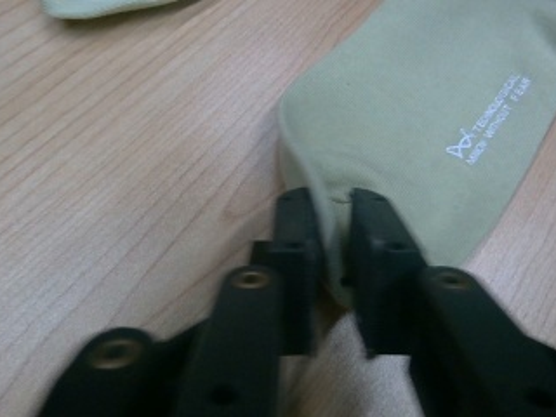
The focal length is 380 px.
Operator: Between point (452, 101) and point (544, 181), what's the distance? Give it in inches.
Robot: 1.7 inches
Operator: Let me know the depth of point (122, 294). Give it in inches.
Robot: 4.1 inches
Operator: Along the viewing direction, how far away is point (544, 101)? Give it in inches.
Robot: 4.8 inches
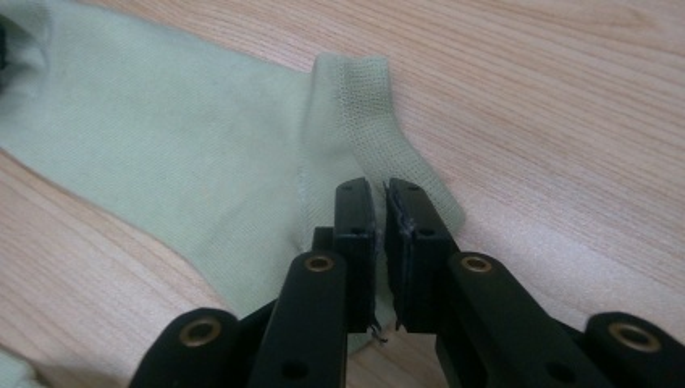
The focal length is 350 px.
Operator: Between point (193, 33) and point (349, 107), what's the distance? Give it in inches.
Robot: 3.4 inches
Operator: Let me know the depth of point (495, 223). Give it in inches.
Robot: 4.5 inches
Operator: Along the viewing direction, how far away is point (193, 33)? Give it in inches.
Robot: 5.7 inches
